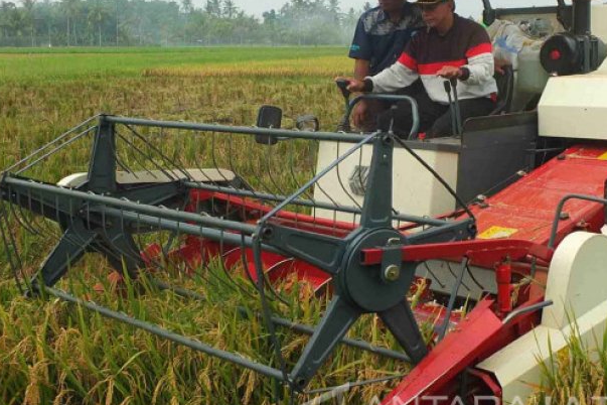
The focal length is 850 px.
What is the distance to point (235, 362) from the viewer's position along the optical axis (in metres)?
2.66

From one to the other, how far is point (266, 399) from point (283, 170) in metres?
4.81

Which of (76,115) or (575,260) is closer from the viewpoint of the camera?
(575,260)

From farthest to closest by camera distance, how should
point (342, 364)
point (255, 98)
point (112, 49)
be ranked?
point (112, 49) > point (255, 98) > point (342, 364)

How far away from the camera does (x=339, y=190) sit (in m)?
4.30

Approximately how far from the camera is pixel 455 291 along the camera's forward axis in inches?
106

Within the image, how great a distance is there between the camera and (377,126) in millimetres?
5001

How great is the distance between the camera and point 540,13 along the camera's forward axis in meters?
4.85

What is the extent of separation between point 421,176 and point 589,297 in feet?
3.89

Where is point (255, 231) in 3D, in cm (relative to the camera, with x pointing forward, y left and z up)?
(233, 13, -8)

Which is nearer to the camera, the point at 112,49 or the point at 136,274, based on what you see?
the point at 136,274

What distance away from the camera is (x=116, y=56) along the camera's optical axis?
140 feet

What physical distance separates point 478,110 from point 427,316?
66.4 inches

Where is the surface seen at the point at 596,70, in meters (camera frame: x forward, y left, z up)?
(4.36, -1.52, 0.69)

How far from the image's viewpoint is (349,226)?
3.56 metres

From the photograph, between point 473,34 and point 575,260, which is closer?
point 575,260

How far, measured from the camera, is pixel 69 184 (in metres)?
4.04

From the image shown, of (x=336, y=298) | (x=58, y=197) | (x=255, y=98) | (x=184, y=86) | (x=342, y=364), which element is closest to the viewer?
(x=336, y=298)

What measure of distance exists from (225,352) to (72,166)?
496 centimetres

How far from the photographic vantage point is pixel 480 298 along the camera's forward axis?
322 cm

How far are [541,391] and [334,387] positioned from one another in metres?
0.63

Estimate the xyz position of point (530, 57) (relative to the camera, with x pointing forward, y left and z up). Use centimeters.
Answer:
(462, -125, 79)

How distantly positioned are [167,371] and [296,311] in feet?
1.81
